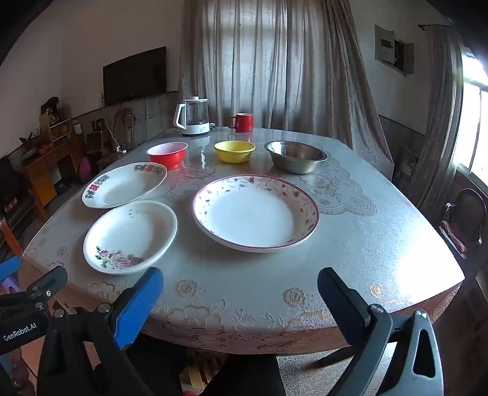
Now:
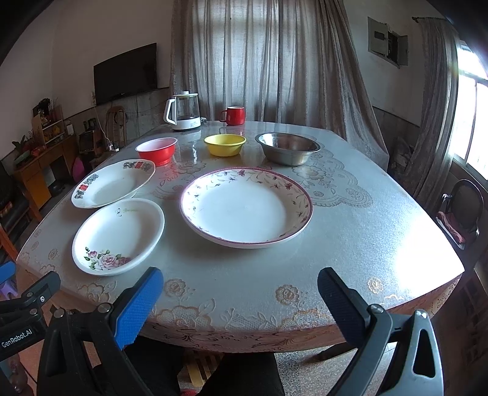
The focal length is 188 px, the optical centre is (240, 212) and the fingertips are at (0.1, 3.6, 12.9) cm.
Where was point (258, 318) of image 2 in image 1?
[266, 319]
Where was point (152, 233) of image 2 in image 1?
[165, 235]
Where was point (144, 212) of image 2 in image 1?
[157, 214]
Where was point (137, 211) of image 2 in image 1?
[149, 213]
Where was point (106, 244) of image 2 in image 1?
[118, 244]
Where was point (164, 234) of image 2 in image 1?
[177, 236]
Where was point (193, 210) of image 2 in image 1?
[204, 215]
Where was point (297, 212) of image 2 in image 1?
[304, 219]
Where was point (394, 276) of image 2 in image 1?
[396, 282]
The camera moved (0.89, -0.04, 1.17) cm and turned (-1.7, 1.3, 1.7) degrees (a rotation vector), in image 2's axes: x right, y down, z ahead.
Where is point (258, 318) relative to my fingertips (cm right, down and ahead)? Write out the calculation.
Match in image 1: (266, 319)
Lens distortion: too large to triangulate
Estimated depth ~ 16.8 cm
Right of the camera ~ 1.9 cm
Down from the camera ~ 10.8 cm
From the fingertips = (right, down, depth) - fingertips = (1.9, 10.8, 16.8) - (0.1, 3.6, 12.9) = (1.8, 7.2, 3.9) cm
Between the fingers? no
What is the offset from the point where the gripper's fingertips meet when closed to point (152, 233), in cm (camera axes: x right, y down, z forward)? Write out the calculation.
Match in image 1: (165, 235)
Lens distortion: small
Without the rotation = (165, 235) rotated by (1.7, -1.3, -1.7) degrees = (161, 232)
Parallax in x = 161 - 152 = 9 px, too small to triangulate
Estimated depth ~ 23.9 cm
Right of the camera ~ -12.1 cm
Down from the camera ~ 2.8 cm
From the fingertips = (right, down, depth) - fingertips = (-12.1, 2.8, 23.9) - (0.1, 3.6, 12.9) = (-12.2, -0.8, 11.0) cm
Between the fingers? no
